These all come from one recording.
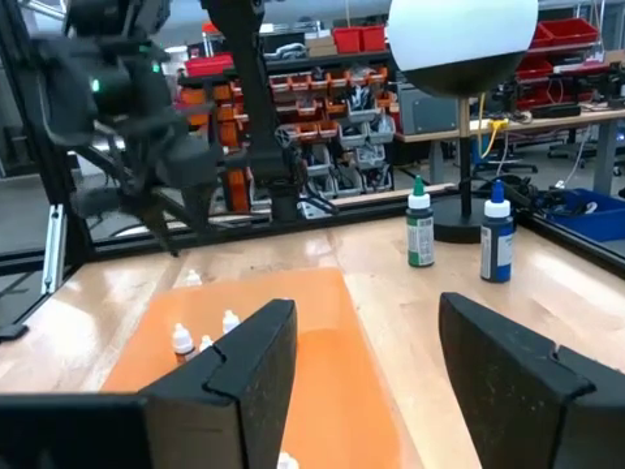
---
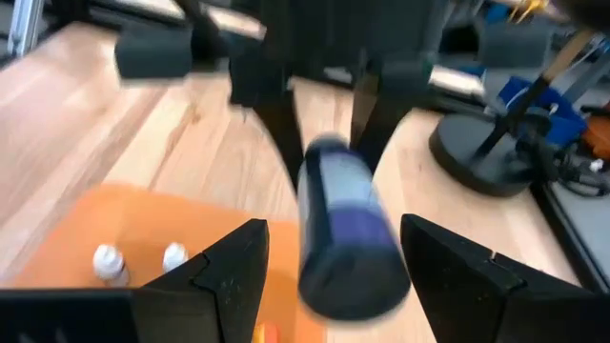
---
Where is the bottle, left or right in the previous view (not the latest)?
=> right
